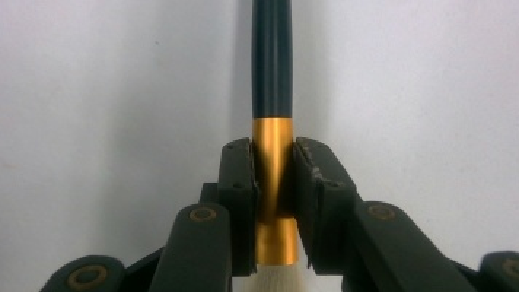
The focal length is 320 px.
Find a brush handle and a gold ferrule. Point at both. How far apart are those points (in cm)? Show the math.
Brush handle: at (279, 18), depth ≈ 8.8 cm
Gold ferrule: at (273, 130), depth ≈ 8.9 cm
Difference across the image ≈ 3.1 cm
Depth difference = 8.9 - 8.8 = 0.1 cm
Distance = sqrt(difference across the image^2 + depth difference^2) = sqrt(3.1^2 + 0.1^2) = 3.1 cm
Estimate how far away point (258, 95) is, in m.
0.090
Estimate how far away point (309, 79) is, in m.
0.122
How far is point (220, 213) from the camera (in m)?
0.071
